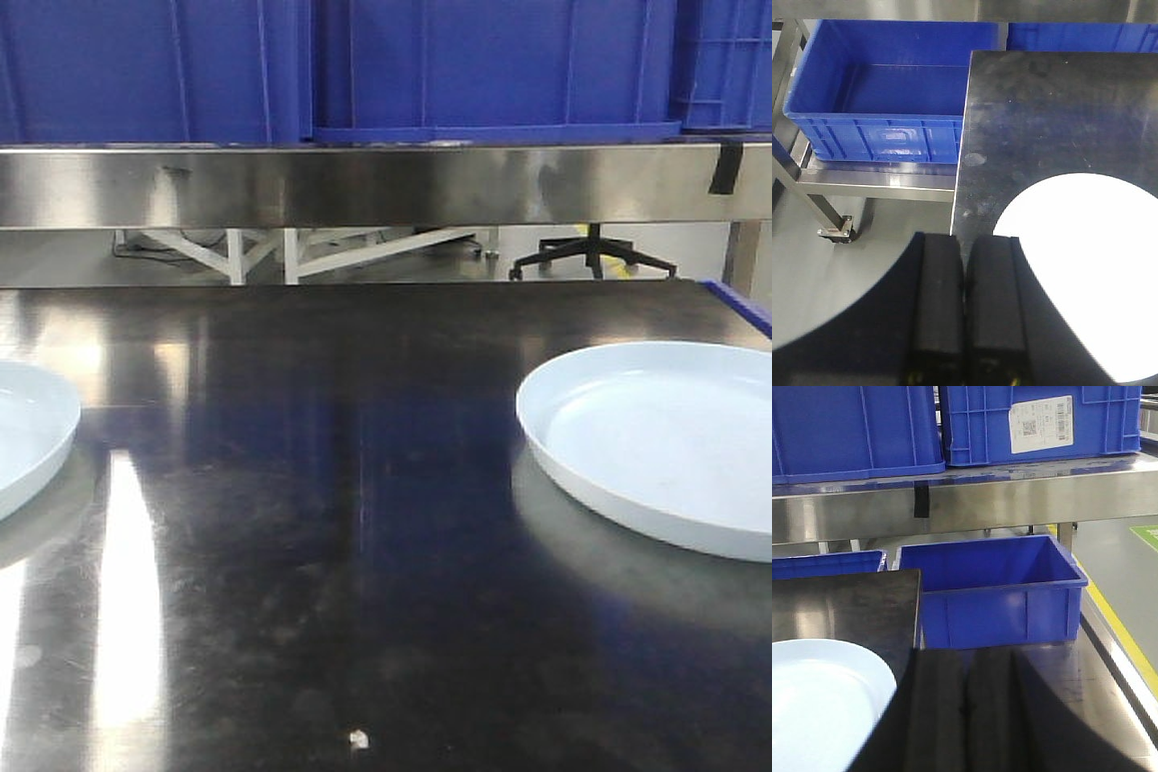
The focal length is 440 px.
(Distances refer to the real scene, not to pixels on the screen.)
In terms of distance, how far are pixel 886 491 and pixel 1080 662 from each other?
0.713 metres

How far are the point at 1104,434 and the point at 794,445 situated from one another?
47.4 centimetres

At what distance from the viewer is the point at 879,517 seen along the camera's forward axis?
1.740 feet

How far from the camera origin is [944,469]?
69.1 cm

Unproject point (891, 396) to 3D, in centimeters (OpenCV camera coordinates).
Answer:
(-10.8, -26.8, 64.9)

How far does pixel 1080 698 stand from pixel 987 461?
538mm

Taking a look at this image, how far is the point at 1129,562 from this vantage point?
2.638 m

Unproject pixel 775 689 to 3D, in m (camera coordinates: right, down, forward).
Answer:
(-0.144, 0.084, 0.348)

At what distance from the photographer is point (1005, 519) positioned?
0.541 m

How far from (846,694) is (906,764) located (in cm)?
28.0

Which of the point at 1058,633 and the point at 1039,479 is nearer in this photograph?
the point at 1039,479

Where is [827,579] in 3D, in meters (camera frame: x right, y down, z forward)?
(-0.166, 0.001, 0.546)

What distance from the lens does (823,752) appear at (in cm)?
28.9

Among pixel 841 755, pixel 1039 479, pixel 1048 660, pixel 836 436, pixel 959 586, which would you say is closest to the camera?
pixel 841 755

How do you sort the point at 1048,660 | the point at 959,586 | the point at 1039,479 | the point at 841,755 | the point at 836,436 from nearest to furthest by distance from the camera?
the point at 841,755 < the point at 1039,479 < the point at 836,436 < the point at 1048,660 < the point at 959,586

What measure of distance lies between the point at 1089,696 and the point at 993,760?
934 millimetres

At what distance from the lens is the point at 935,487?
0.521m

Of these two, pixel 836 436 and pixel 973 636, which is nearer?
pixel 836 436

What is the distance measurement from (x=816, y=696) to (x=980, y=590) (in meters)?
0.730

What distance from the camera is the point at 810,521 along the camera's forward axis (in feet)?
1.726

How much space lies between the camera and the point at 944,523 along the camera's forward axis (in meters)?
0.538

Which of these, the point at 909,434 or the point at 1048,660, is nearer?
the point at 909,434

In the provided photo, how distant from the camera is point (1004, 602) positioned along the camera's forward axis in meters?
1.075
